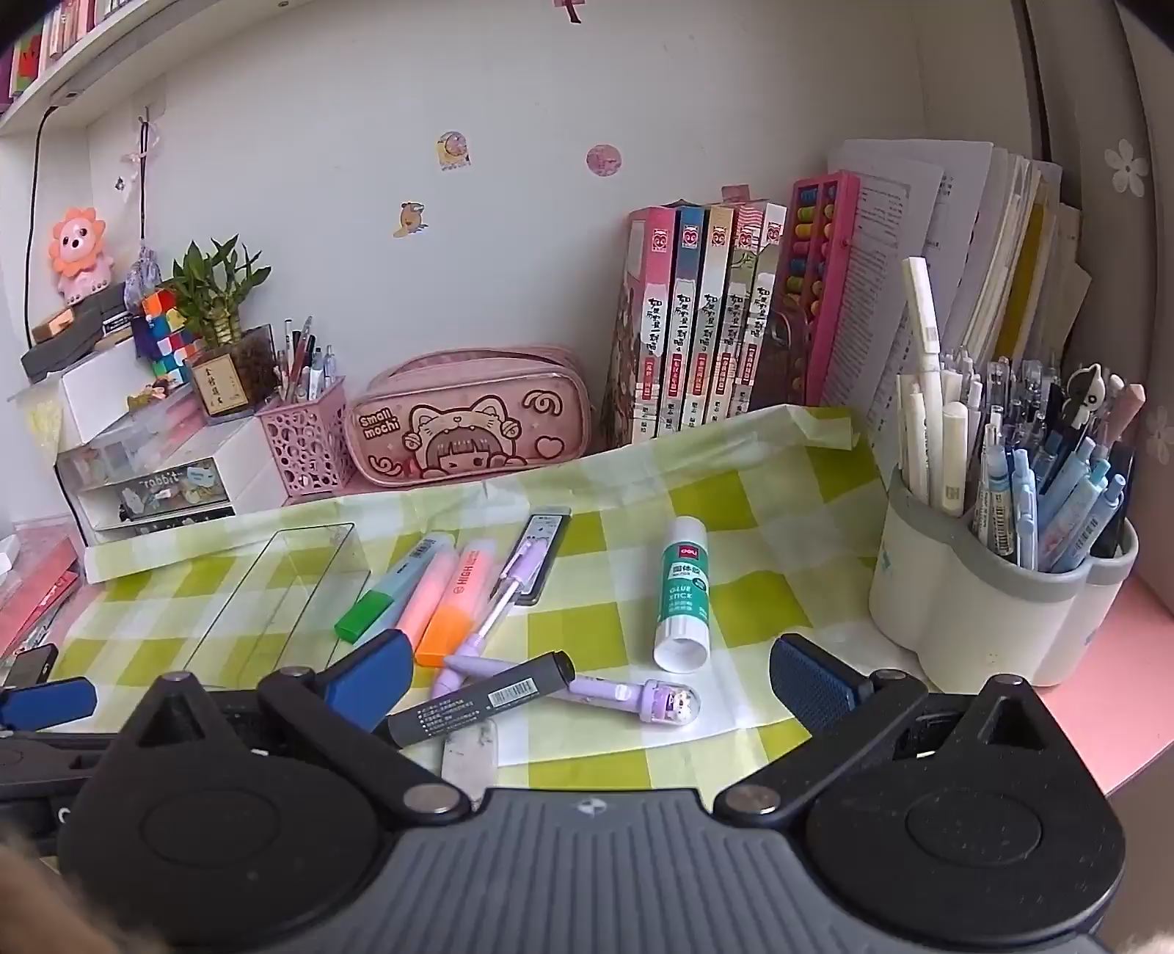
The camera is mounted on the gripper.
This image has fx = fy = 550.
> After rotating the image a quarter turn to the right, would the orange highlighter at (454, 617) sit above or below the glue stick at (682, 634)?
Above.
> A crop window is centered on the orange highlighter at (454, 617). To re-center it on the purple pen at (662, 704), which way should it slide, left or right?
Right.
